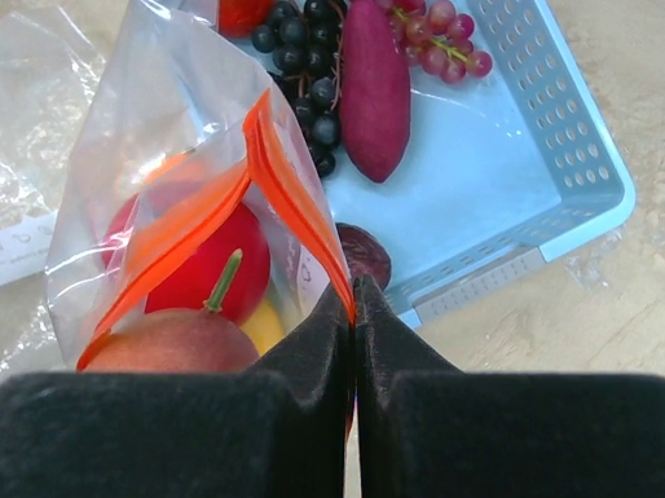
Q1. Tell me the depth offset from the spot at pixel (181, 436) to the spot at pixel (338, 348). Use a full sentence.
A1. From the camera, the spot at pixel (338, 348) is more distant than the spot at pixel (181, 436) by 59 millimeters.

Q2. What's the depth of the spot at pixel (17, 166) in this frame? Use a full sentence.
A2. The spot at pixel (17, 166) sits 375 millimeters from the camera.

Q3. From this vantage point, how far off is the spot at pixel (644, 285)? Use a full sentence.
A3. The camera sees the spot at pixel (644, 285) at a depth of 363 millimeters.

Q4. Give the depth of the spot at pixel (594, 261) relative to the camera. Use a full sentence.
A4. The spot at pixel (594, 261) has a depth from the camera of 364 millimeters.

